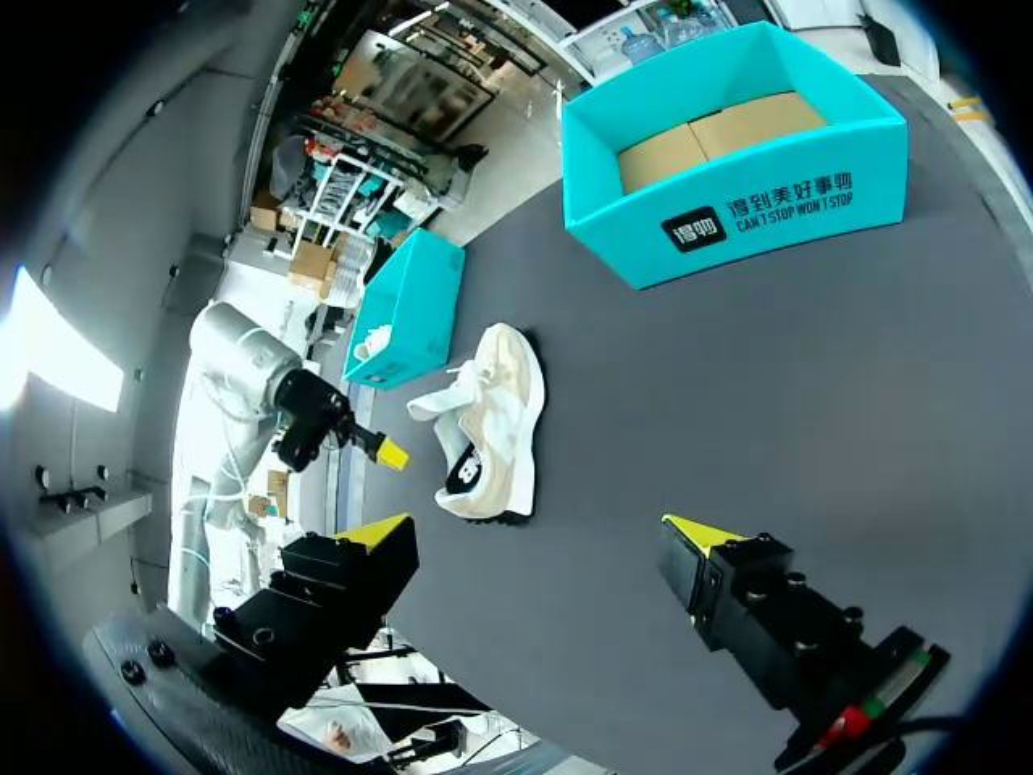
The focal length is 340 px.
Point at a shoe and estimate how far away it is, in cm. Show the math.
Position in the image: (486, 415)
Edges: (466, 364), (512, 510)
Size in pixels = √((512 − 466)² + (510 − 364)²) = 153 px
Real size ≈ 20.6 cm
Depth = focal length × real size / size in pixels = 340 × 20.6 / 153 = 45.8 cm
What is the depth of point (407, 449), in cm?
75.1
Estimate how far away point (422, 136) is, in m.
2.610
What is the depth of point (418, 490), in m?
0.680
